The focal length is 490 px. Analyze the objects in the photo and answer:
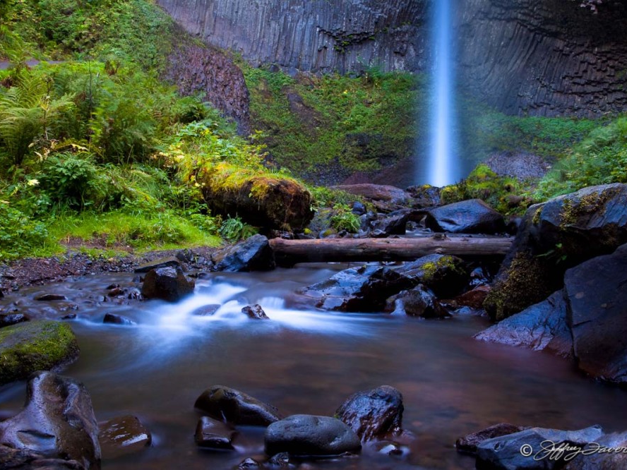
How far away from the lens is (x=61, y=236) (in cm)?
650

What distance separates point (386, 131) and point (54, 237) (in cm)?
1794

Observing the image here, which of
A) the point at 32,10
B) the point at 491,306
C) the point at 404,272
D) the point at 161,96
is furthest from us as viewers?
the point at 32,10

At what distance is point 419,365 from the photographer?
378 cm

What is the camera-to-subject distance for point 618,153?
7630 mm

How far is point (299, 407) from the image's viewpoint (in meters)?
2.90

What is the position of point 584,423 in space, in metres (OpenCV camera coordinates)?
(1.53, 1.07, 2.81)

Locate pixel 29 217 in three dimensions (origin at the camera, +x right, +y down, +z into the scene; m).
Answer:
(-3.80, -0.23, 6.40)

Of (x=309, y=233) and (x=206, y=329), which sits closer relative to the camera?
(x=206, y=329)

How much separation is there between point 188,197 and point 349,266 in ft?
11.3

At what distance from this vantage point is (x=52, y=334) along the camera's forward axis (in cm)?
332

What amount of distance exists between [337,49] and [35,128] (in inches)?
813

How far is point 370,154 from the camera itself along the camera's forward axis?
2140 centimetres

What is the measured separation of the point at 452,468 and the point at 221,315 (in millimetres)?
3186

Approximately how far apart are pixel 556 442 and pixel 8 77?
36.4 feet

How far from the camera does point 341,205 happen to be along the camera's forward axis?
37.0ft

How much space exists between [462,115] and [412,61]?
4718 mm

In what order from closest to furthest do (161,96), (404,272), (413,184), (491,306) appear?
(491,306), (404,272), (161,96), (413,184)

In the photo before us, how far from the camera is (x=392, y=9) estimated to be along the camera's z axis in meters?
25.9

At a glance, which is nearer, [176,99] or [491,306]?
[491,306]

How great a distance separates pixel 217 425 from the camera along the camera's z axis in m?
2.48

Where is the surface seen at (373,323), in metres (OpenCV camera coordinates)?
(0.60, 0.89, 4.94)

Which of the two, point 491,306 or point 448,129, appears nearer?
point 491,306
